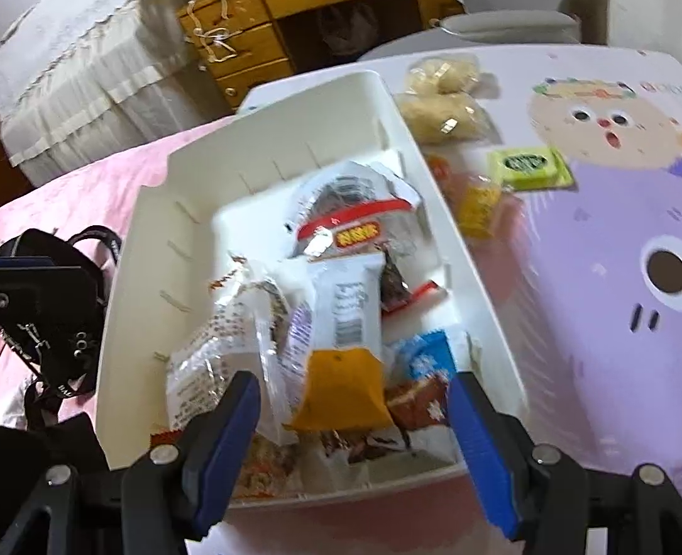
I want the one farther from the camera, point (x=403, y=471) or point (x=258, y=33). Return JSON.

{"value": "point (x=258, y=33)"}

Estimate the camera's range to point (x=601, y=183). (in cm) Return JSON.

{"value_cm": 26.6}

If I'm looking through this camera, how far away is point (x=584, y=290) (cm)? Return JSON.

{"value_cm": 22.9}

Distance, point (x=584, y=290) to point (x=258, y=33) (cm)? Return JSON.

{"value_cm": 131.3}

Please report the distance between the lens and point (x=35, y=185). (in cm) Return JSON.

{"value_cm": 182.0}

Estimate depth: point (x=582, y=429). (in cm) Return JSON.

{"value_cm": 18.5}

What's the range from the camera to point (x=124, y=418) (cm)? Return JSON.

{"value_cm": 22.0}

